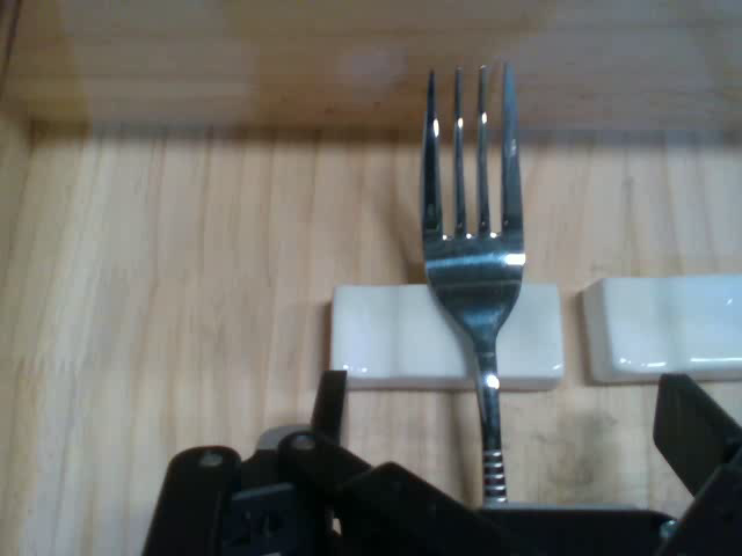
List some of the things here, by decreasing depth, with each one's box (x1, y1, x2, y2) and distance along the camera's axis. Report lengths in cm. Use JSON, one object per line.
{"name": "white ceramic block", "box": [583, 275, 742, 382], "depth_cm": 22.2}
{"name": "white ceramic block", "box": [330, 284, 563, 390], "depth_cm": 22.2}
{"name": "silver metal fork", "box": [422, 65, 525, 506], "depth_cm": 22.0}

